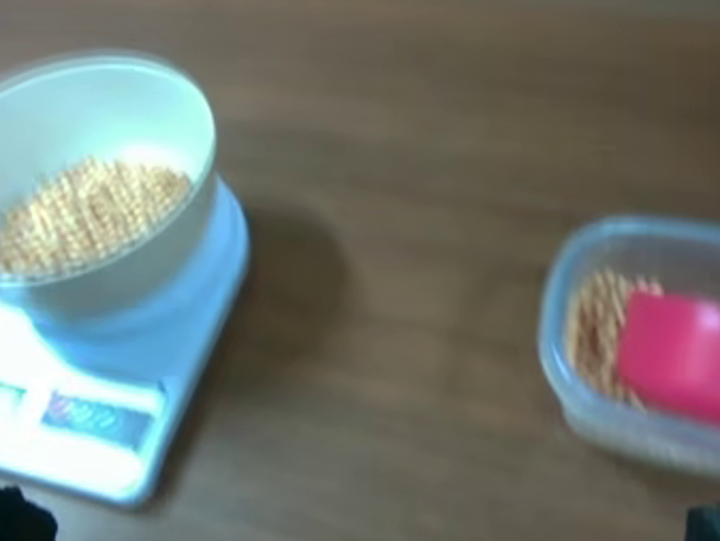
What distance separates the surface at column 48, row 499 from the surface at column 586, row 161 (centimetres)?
approx. 39.7 centimeters
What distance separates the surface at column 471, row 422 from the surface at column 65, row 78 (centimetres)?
approx. 31.4 centimeters
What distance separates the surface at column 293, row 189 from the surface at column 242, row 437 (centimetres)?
approx. 18.5 centimeters
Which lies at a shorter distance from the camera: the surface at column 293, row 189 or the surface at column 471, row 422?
the surface at column 471, row 422
